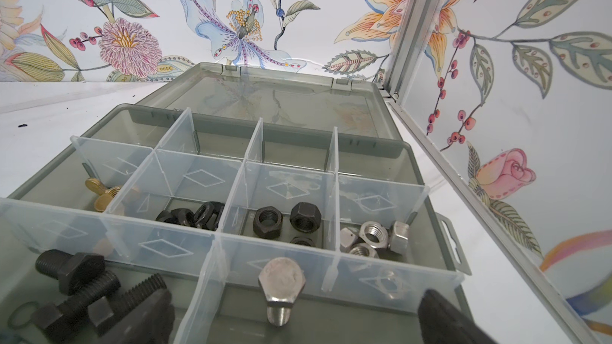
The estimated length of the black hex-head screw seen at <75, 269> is 42 millimeters.
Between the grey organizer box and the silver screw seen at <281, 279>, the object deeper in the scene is the grey organizer box.
